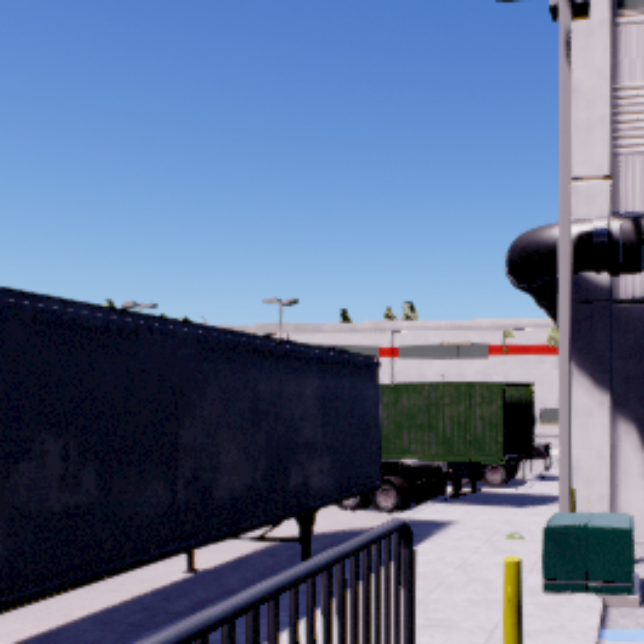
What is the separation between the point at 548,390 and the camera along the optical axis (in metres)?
70.5

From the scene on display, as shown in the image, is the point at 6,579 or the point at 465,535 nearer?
the point at 6,579

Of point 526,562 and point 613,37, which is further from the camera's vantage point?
point 613,37

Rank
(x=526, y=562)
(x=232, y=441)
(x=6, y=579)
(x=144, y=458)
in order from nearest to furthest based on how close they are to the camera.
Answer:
(x=6, y=579) → (x=144, y=458) → (x=232, y=441) → (x=526, y=562)

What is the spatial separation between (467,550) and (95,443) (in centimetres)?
799

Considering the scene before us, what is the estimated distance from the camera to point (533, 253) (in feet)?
50.0

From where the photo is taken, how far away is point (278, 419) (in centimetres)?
1238

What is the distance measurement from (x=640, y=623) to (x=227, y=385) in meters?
6.42

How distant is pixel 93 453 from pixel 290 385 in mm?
4704

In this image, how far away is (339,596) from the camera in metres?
1.89

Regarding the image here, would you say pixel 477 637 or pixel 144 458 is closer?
pixel 477 637

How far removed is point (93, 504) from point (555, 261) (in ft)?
32.4

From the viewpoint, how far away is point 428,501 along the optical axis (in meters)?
21.3

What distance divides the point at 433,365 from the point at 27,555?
2712 inches

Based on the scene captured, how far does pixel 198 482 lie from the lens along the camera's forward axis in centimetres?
1023

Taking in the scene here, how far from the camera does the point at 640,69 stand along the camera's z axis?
15.9 meters

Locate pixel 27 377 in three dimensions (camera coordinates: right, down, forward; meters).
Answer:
(-2.58, 0.59, 7.82)

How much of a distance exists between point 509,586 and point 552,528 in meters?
3.68

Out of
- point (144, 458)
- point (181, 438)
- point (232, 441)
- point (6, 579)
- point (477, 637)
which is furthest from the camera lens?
point (232, 441)

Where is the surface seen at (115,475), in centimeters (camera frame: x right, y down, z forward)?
(-212, 170, 880)

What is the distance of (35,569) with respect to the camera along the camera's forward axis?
7671 mm

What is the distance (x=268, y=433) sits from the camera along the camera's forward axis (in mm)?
12060

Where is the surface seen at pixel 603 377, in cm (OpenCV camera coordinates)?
(583, 117, 1527)
